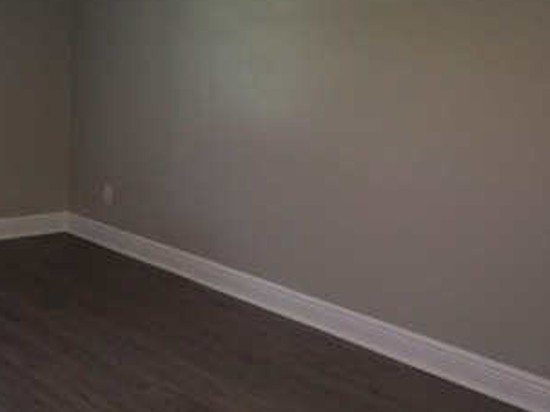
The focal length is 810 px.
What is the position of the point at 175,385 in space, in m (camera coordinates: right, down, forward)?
(-0.39, 0.69, 3.18)

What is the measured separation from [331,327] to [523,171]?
3.91 ft

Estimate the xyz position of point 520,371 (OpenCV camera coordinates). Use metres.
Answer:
(0.91, 0.61, 3.25)

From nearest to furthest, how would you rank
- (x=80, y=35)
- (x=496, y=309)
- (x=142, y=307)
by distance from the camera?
(x=496, y=309) < (x=142, y=307) < (x=80, y=35)

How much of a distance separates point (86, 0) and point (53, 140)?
0.94m

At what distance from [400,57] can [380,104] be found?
0.72 ft

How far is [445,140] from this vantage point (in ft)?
11.0

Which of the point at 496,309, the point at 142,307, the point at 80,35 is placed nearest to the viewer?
the point at 496,309

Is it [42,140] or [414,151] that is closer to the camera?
[414,151]

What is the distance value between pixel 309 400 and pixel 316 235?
94cm

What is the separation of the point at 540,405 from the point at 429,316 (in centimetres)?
53

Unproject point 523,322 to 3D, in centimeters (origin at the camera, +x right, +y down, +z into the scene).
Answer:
(92, 43, 323)

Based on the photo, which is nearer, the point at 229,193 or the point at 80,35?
the point at 229,193

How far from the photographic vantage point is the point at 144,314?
12.8ft

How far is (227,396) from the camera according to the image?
3.12 m

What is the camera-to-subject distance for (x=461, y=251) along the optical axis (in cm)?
337

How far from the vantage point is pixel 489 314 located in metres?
3.32

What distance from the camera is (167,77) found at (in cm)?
454

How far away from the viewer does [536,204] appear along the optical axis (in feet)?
10.3

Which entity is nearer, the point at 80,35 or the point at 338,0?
the point at 338,0

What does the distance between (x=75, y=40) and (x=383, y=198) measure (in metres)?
2.57

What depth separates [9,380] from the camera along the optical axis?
3.09 meters

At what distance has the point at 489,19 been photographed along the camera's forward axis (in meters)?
3.16
